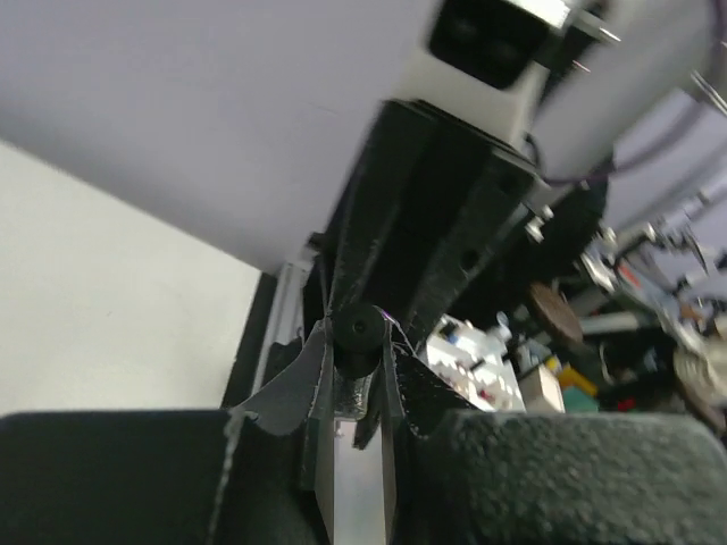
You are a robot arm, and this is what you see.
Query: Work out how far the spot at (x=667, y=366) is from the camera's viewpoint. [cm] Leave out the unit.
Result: 255.8
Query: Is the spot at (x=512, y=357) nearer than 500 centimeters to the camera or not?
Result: Yes
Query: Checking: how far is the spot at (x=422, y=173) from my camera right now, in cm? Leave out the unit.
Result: 18.5
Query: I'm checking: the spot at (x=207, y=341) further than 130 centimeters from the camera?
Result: No
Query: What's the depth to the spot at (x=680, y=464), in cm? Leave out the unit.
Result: 3.2
